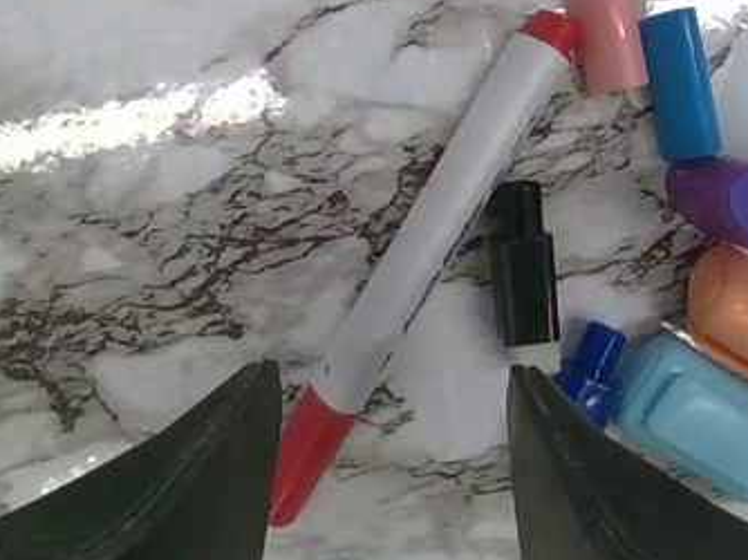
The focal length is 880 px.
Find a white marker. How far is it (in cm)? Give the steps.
Position in the image: (531, 66)
Endpoints: (387, 250), (435, 279)
Apparent span = sqrt((435 - 387)^2 + (279 - 250)^2) = 56 px
True span ≈ 1.2 cm
Depth = focal length * true span / apparent span = 880 * 1.2 / 56 = 18.9 cm
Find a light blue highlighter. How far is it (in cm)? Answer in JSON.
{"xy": [686, 408], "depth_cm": 18.3}
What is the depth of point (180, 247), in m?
0.186
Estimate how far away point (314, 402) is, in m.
0.185
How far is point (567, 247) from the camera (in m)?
0.193
